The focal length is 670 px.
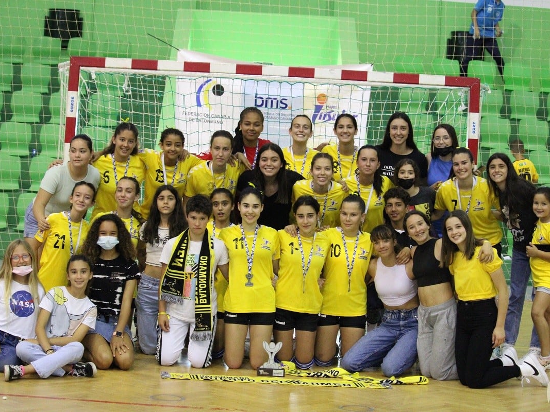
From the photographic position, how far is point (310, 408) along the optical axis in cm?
394

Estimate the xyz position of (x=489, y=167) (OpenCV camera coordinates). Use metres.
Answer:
(1.71, -0.31, 5.36)

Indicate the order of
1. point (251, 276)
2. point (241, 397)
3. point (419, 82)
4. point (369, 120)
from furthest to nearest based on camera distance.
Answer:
point (369, 120) → point (419, 82) → point (251, 276) → point (241, 397)

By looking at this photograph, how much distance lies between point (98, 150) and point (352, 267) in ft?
14.5

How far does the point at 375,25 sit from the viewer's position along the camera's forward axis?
11.1 metres

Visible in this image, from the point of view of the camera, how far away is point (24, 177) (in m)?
10.1

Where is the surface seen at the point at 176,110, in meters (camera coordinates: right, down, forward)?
(-1.33, -1.28, 9.06)

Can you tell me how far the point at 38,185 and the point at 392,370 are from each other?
6.68m

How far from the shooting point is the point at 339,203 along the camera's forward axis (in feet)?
18.0

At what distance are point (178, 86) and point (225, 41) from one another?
2.33 meters

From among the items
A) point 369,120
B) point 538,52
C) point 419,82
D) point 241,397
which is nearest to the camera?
point 241,397

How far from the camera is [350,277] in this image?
516 cm

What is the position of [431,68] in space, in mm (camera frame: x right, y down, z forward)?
(2491, -2192, 10706)

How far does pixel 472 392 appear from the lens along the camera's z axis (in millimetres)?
4529

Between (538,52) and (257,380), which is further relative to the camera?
(538,52)

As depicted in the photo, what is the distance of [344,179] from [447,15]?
6333 mm

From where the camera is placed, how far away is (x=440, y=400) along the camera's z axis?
4263mm

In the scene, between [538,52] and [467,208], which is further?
[538,52]

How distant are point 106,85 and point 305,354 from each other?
526 cm

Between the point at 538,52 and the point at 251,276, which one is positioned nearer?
the point at 251,276

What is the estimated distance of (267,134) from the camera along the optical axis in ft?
28.1

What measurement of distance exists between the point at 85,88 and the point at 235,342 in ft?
12.1

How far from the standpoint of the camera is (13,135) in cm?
1038
